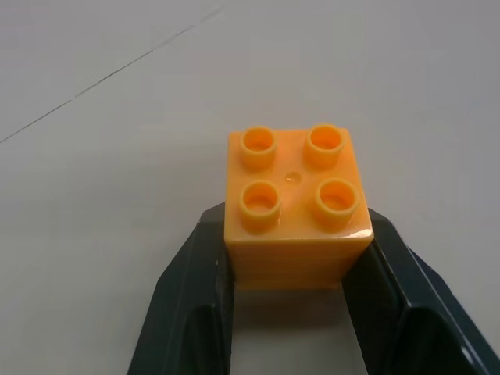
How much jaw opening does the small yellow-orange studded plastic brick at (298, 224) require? 3.3 cm
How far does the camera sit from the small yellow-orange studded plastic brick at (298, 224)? 6.8 cm
